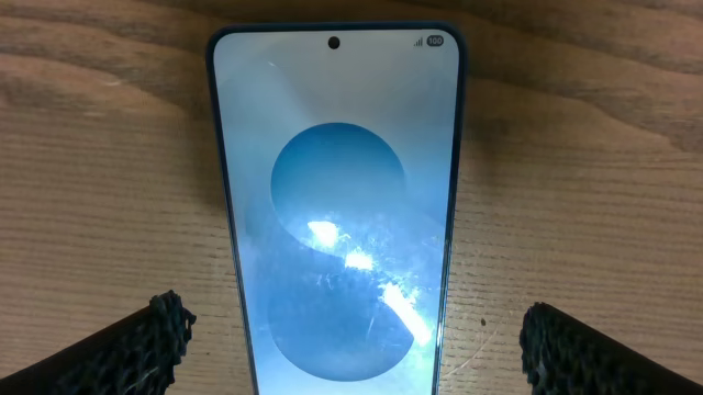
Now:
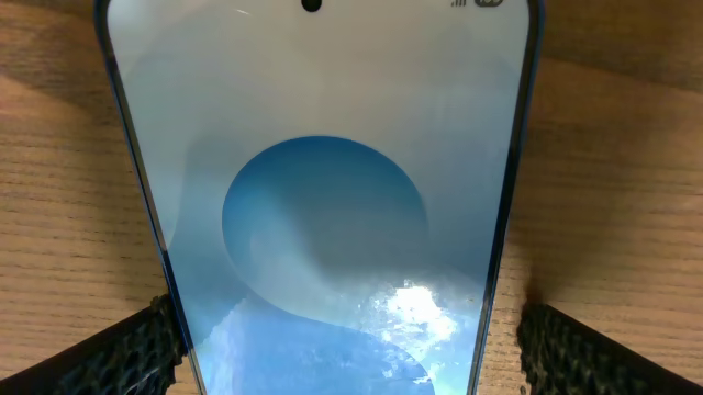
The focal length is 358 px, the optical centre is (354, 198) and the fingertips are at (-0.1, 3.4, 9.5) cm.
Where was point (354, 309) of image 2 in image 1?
[357, 245]
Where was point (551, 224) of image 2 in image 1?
[491, 187]
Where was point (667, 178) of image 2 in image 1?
[563, 155]
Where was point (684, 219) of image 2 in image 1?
[579, 184]
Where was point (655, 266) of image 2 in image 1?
[565, 218]
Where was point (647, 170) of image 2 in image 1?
[549, 149]
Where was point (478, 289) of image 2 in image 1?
[442, 231]
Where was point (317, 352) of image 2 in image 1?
[330, 280]
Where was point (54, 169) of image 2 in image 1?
[158, 149]
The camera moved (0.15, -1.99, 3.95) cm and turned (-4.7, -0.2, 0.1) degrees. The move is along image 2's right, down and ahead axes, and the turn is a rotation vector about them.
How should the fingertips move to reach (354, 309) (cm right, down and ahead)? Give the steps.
In image 1: (357, 245)
Lens distortion: small
Corrected for the turn = (357, 245) rotated by (4.7, 0.2, -0.1) degrees = (358, 215)
Shift in y = 215 - 309 = -94 px
Pixels from centre = 215 - 198 = 17 px
Depth = (focal length * move down - pixels from centre * move ahead) / shift = (358 * (-1.99) - 17 * 3.95) / (-94) = (-712.42 - 67.15) / (-94) = -779.57 / (-94) = 8.3 cm
Right of the camera = (x - centre x) * depth / focal length = (354 - 354) * 8.3 / 358 = 0.0 cm
Down from the camera = (y - centre y) * depth / focal length = (309 - 198) * 8.3 / 358 = 2.6 cm
From the fingertips = (right, down, depth) - fingertips = (0.0, 2.6, 8.3) - (-0.1, 3.4, 9.5) = (0.1, -0.8, -1.2) cm
If I closed now, would that point be between the fingertips? maybe
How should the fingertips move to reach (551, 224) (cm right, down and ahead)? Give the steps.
In image 1: (491, 187)
Lens distortion: small
Corrected for the turn = (491, 187) rotated by (4.7, 0.2, -0.1) degrees = (493, 157)
Shift in y = 157 - 224 = -67 px
Pixels from centre = 157 - 198 = -41 px
Depth = (focal length * move down - pixels from centre * move ahead) / shift = (358 * (-1.99) - (-41) * 3.95) / (-67) = (-712.42 - (-161.95)) / (-67) = -550.47 / (-67) = 8.2 cm
Right of the camera = (x - centre x) * depth / focal length = (551 - 354) * 8.2 / 358 = 4.5 cm
Down from the camera = (y - centre y) * depth / focal length = (224 - 198) * 8.2 / 358 = 0.6 cm
From the fingertips = (right, down, depth) - fingertips = (4.5, 0.6, 8.2) - (-0.1, 3.4, 9.5) = (4.6, -2.8, -1.3) cm
If I closed now, would that point be between the fingertips? no
